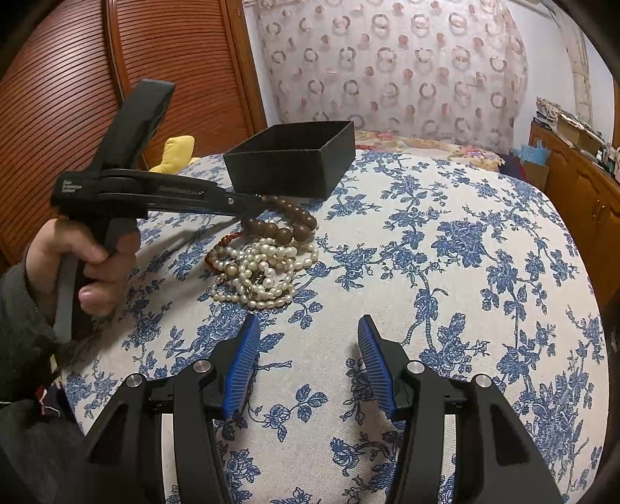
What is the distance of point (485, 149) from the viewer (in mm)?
1438

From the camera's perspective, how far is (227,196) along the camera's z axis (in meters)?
0.178

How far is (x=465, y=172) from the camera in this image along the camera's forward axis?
0.850 ft

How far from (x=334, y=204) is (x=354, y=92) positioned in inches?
78.84

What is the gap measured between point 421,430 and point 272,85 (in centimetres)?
253.2

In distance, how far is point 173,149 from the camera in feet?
1.956

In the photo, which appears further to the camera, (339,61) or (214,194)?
(339,61)

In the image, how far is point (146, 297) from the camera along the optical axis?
7.28 inches

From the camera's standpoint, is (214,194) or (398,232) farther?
(398,232)

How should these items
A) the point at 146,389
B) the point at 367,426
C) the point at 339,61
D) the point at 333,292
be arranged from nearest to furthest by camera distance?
the point at 146,389 → the point at 367,426 → the point at 333,292 → the point at 339,61

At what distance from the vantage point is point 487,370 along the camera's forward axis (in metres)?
0.099

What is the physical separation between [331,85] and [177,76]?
1.429 m

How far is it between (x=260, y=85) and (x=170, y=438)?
2483 millimetres

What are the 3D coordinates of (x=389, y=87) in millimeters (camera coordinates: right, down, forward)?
(660, -1424, 1495)

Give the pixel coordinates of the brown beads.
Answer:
(287, 225)

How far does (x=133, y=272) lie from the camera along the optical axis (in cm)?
21.6

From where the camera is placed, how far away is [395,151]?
1.045 metres

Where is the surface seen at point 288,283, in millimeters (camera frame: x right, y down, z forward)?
(-14, 15, 165)
